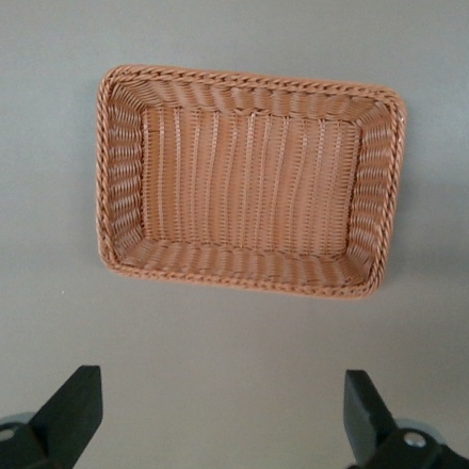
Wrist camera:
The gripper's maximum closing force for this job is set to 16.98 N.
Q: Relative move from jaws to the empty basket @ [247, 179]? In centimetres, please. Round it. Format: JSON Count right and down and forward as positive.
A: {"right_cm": 1, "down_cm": -10, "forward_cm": 37}
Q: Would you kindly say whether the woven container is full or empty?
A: It is empty.
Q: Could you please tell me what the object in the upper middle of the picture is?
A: It is a rectangular woven basket.
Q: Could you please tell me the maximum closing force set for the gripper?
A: The maximum closing force is set to 16.98 N.
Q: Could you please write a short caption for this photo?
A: An orange-brown woven basket sits on a plain grey surface, with two black gripper fingers at the bottom edge.
